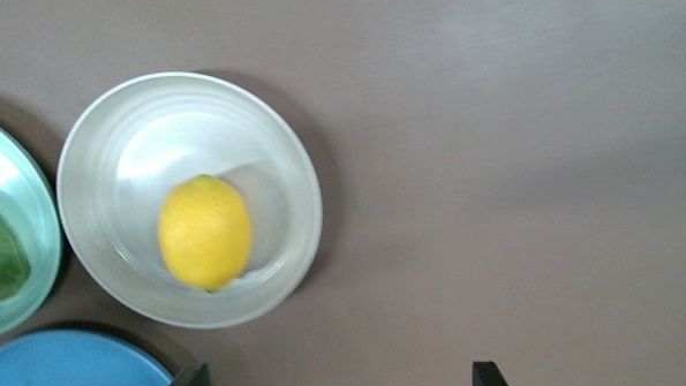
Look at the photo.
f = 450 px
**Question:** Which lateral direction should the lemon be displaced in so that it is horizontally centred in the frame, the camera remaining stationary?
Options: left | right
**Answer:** right

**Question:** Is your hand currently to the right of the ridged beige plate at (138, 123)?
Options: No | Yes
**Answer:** Yes

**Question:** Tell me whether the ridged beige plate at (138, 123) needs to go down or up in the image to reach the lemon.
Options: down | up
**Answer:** down

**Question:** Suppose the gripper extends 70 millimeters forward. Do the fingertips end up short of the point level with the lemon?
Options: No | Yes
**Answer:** Yes

